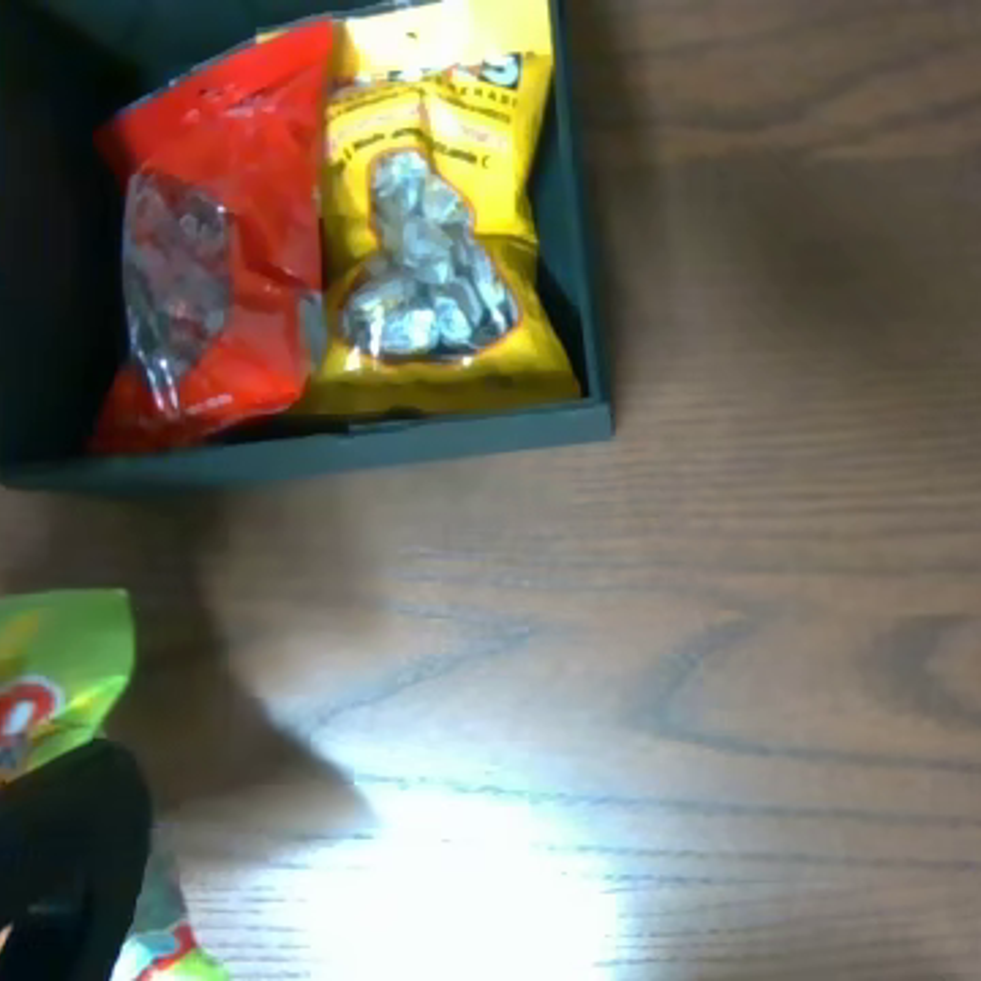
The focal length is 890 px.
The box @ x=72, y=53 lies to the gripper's left.
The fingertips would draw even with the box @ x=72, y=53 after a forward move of 30.4 centimeters.
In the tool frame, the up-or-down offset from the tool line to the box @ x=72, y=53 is 8.3 centimeters up.
